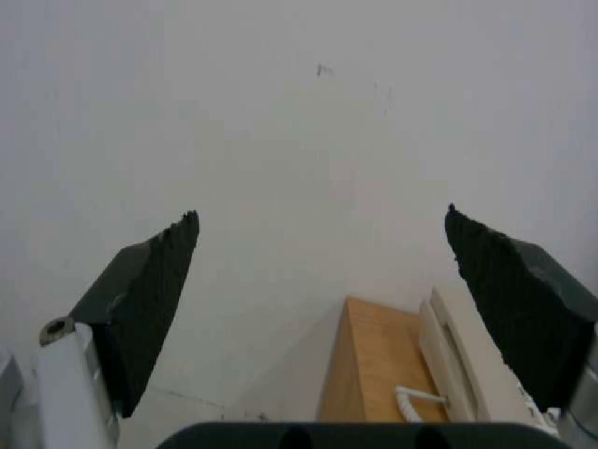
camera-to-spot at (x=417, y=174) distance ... 48.5 cm
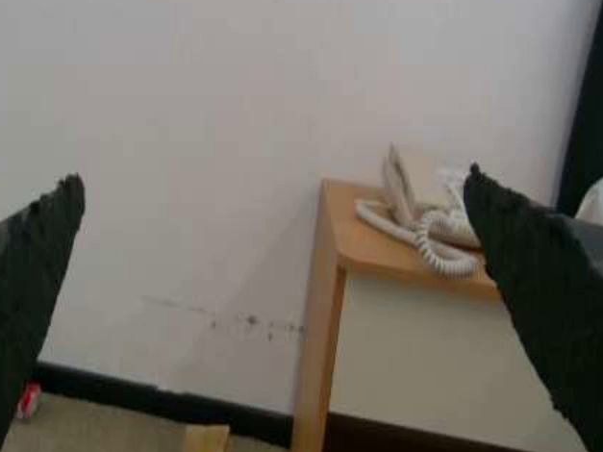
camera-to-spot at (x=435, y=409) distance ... 67.6 cm
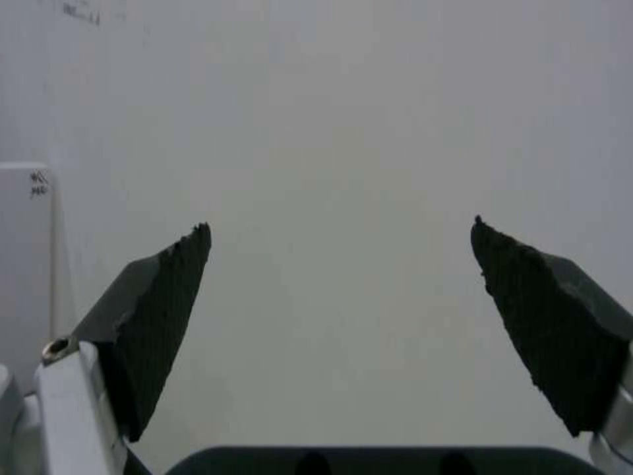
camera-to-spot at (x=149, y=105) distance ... 54.2 cm
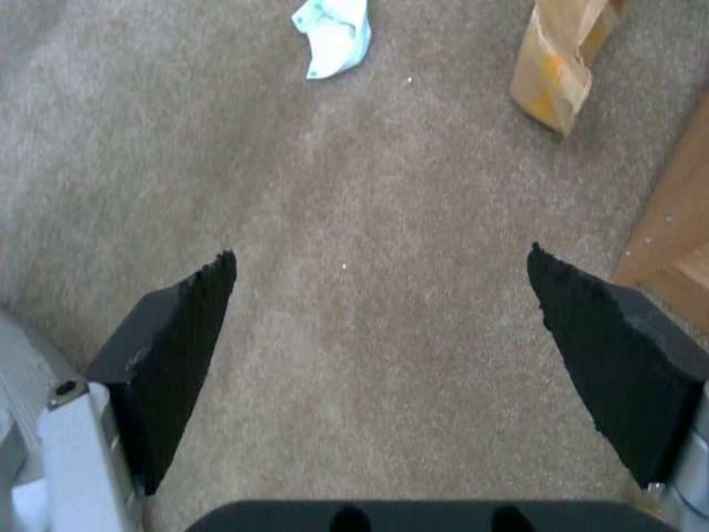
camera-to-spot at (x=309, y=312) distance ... 41.7 cm
